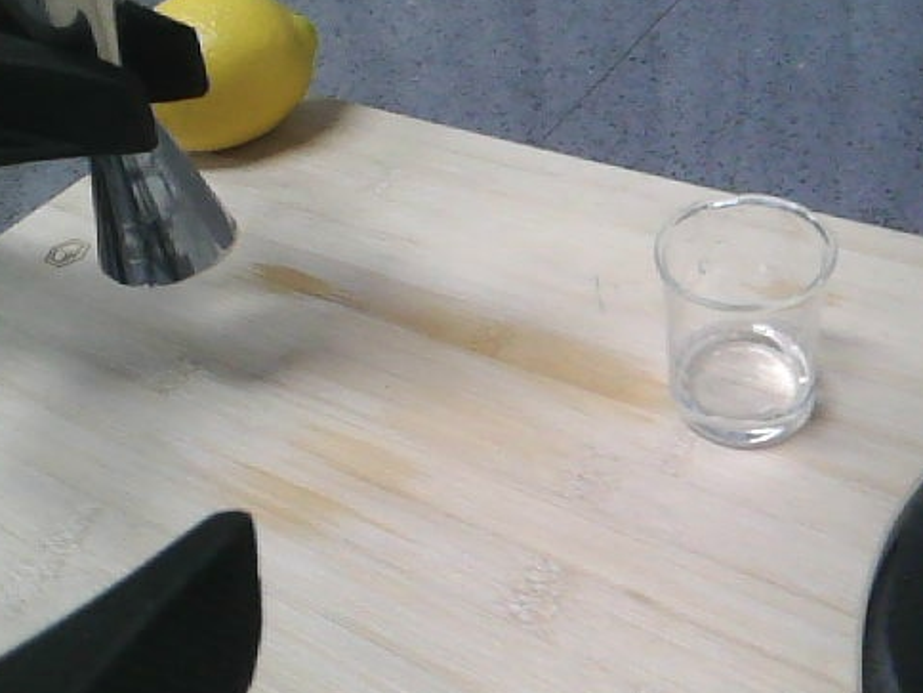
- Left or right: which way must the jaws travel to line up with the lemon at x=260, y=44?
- Left
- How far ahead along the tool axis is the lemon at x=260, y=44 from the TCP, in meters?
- About 0.308 meters
